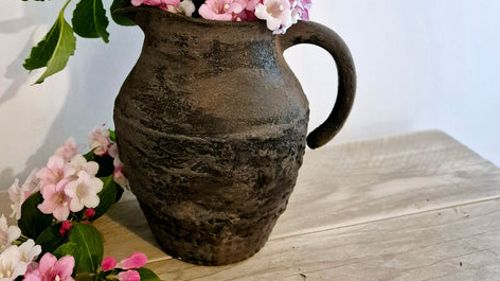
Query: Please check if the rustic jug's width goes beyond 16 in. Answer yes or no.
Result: no
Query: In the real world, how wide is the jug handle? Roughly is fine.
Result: around 2 in
